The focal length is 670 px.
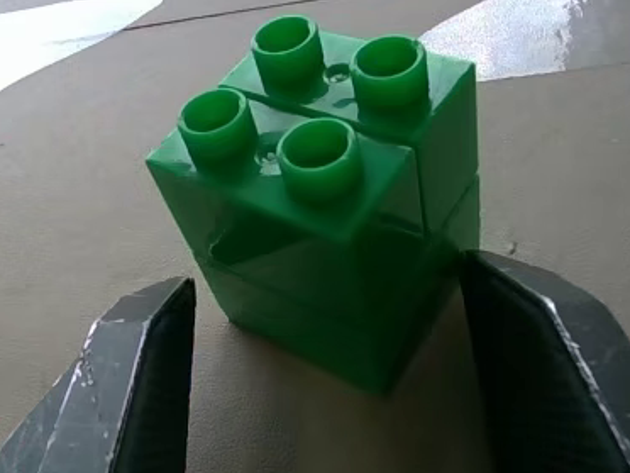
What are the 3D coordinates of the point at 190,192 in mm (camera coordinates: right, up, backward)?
(-18, 6, -93)

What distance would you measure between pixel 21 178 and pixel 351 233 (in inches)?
4.40

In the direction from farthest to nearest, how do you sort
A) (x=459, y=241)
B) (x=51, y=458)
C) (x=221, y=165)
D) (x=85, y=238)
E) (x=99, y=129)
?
1. (x=99, y=129)
2. (x=85, y=238)
3. (x=459, y=241)
4. (x=221, y=165)
5. (x=51, y=458)

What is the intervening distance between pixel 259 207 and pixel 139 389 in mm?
27

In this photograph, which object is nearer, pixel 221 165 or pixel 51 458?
pixel 51 458

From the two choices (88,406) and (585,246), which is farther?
(585,246)

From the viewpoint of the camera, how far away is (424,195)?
3.61 inches

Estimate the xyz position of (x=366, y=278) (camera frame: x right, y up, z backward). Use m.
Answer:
(0.006, -0.005, -0.084)

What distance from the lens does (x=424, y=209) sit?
9.3 cm

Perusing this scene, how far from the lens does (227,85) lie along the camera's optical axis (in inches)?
3.98

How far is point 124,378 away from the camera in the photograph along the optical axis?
0.07 m

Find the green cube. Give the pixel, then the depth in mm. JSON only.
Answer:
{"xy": [312, 211], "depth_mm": 82}

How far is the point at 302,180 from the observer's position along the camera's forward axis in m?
0.08

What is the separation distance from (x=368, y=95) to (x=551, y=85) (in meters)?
0.07

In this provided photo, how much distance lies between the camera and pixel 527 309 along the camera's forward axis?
0.08 metres

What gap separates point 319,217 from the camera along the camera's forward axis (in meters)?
0.08

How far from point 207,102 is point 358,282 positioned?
0.108ft

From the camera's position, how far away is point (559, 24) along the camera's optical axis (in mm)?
159
